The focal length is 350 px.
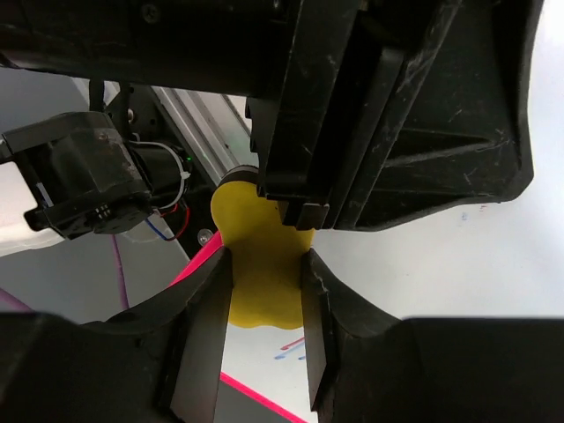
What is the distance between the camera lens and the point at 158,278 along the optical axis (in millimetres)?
393

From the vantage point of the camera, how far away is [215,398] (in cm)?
10.2

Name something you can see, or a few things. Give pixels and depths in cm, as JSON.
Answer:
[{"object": "yellow eraser", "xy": [263, 264], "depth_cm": 13.8}]

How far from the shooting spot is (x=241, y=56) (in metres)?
0.070

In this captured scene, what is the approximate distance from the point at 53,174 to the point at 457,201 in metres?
0.228

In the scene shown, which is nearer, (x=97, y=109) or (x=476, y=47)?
(x=476, y=47)

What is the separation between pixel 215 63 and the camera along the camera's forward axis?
0.070m

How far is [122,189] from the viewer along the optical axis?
9.12 inches

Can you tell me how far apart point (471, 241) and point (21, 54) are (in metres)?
0.288

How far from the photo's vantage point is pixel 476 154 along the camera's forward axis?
0.343ft

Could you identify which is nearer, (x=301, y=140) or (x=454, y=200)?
(x=301, y=140)

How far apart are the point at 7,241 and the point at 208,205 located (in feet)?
0.549

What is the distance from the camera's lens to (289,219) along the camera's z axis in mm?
85

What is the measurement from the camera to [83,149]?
0.734 ft

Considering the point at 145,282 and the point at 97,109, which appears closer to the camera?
the point at 97,109

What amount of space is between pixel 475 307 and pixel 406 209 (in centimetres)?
22.2

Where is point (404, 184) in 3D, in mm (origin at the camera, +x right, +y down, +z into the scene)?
(37, -10, 104)

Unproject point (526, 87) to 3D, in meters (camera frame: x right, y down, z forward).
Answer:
(0.064, -0.034, 0.089)
